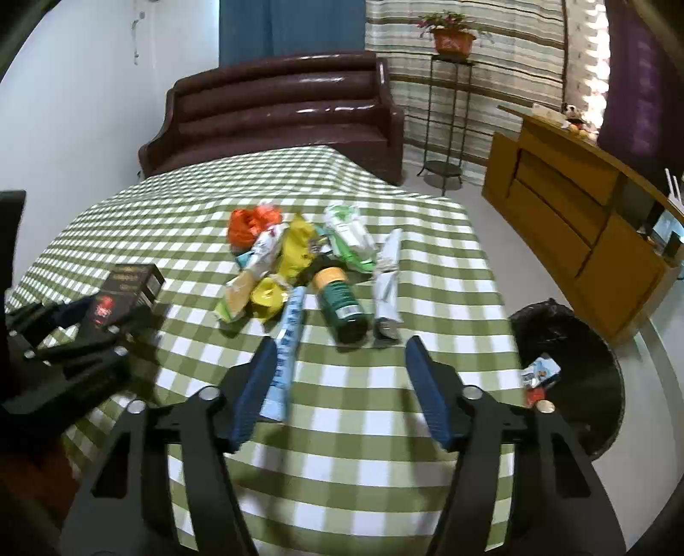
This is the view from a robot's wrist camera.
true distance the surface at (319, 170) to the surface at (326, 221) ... 23.6 cm.
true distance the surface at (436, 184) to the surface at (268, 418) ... 185.3 cm.
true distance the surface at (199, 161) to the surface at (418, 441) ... 174.9 cm.
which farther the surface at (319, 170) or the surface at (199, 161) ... The surface at (199, 161).
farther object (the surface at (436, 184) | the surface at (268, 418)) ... The surface at (436, 184).
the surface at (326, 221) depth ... 24.0 cm.
